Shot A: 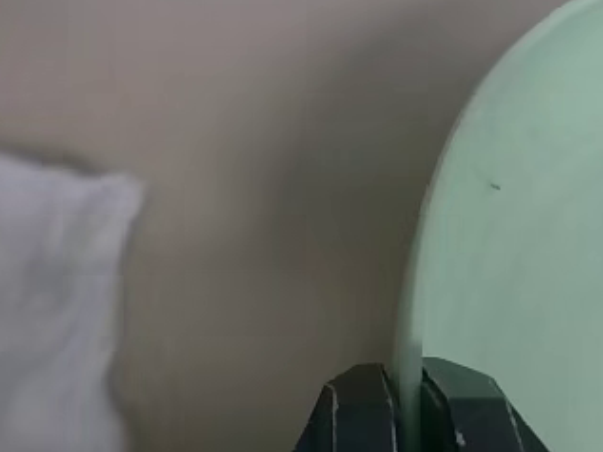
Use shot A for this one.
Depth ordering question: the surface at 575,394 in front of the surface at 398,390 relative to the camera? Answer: No.
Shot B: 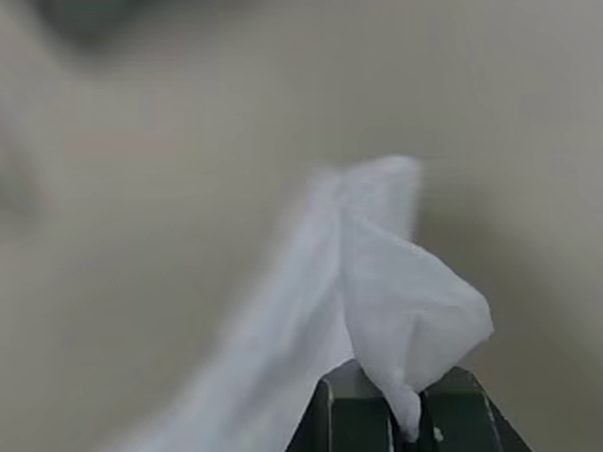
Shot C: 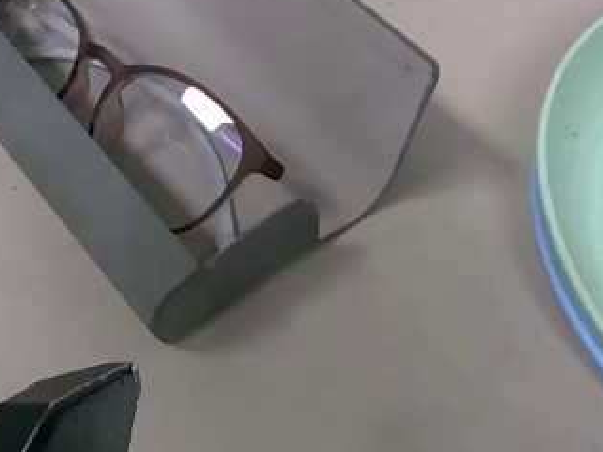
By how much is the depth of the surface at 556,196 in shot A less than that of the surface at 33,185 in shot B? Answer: 1.2 inches.
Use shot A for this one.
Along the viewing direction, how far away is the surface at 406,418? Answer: 3.3 inches.
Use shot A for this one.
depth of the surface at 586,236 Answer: 5.2 inches.
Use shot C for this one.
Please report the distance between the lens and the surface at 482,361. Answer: 8.4 inches.
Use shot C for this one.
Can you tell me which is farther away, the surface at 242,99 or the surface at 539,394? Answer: The surface at 242,99.
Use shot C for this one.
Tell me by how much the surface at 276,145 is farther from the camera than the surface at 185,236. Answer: 1.4 inches.
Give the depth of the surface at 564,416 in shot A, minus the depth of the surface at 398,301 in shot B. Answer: 1.1 inches.
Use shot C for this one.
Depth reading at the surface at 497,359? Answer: 8.4 inches.
